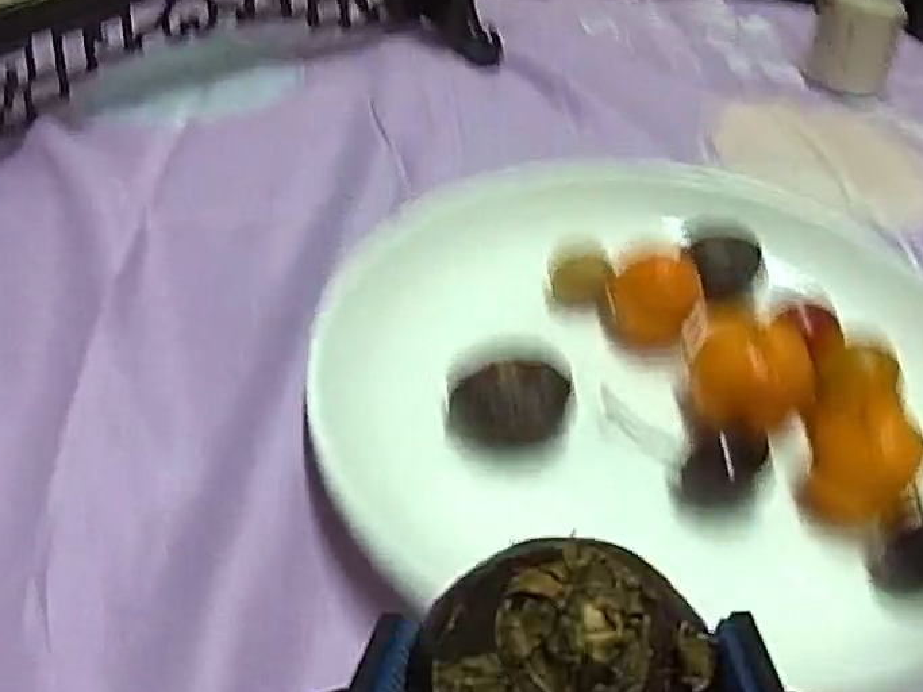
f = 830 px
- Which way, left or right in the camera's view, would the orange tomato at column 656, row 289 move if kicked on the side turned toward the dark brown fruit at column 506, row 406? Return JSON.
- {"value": "right"}
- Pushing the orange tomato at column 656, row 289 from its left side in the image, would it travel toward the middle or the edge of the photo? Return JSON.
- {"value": "the edge"}
